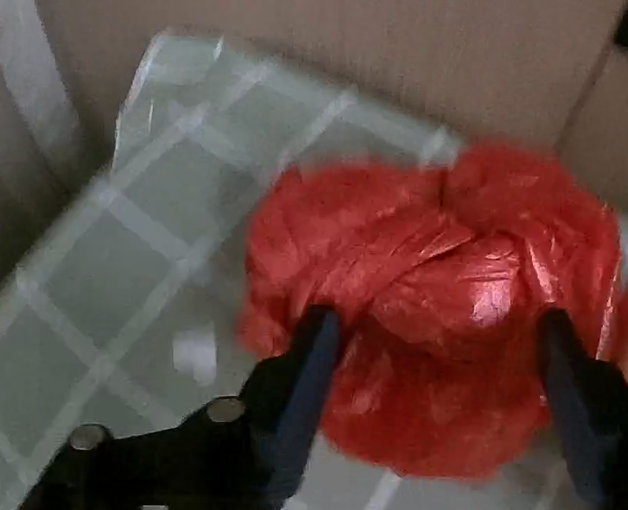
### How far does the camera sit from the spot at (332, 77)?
0.227 m.

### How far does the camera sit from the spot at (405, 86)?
0.206 m.

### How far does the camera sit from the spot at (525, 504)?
0.129 m.

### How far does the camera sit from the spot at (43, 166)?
0.515 m.

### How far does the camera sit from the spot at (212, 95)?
0.219 m.

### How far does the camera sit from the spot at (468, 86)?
0.185 m.

